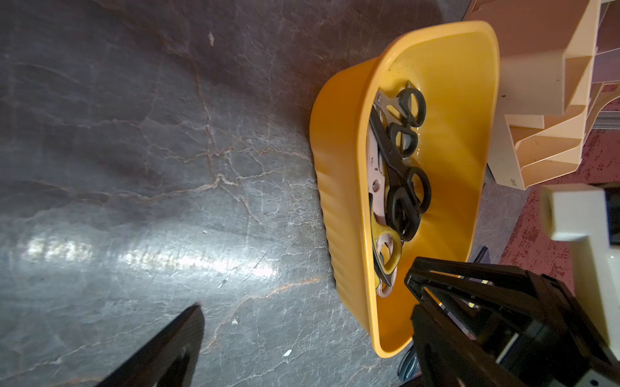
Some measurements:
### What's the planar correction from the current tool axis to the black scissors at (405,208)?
Right 10.3 cm, then down 3.0 cm.

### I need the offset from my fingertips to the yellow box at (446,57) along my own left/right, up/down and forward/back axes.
Right 11.2 cm, then up 10.0 cm, then forward 14.0 cm.

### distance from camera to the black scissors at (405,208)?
22.9 cm.

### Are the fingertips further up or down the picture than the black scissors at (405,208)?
Down.

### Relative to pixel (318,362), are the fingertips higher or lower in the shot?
Higher.

